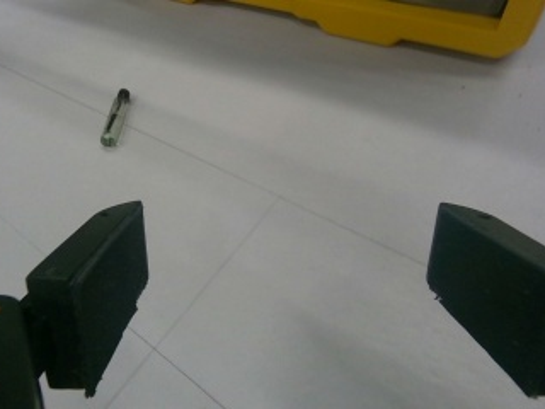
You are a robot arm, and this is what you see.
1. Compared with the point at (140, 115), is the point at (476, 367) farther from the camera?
no
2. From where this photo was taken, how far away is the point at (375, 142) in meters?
About 0.212 m.
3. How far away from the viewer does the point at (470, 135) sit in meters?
I'd estimate 0.209 m.
